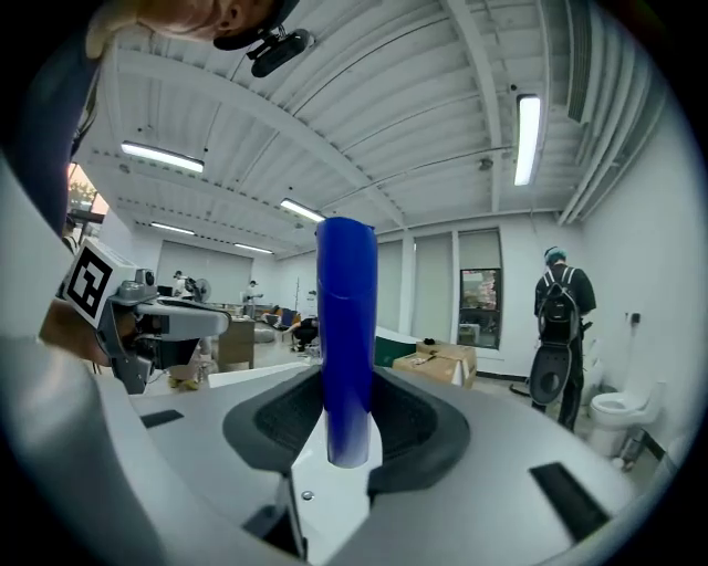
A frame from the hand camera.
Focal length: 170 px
Which sits in front relative to the camera, point (237,224) or point (305,196)?
Answer: Point (305,196) is closer to the camera.
Which sits in front relative to the camera, point (433,221) or point (201,241)?
Answer: Point (433,221) is closer to the camera.
Which sits in front relative to the camera, point (221,276) or point (414,290)?
Answer: Point (414,290) is closer to the camera.
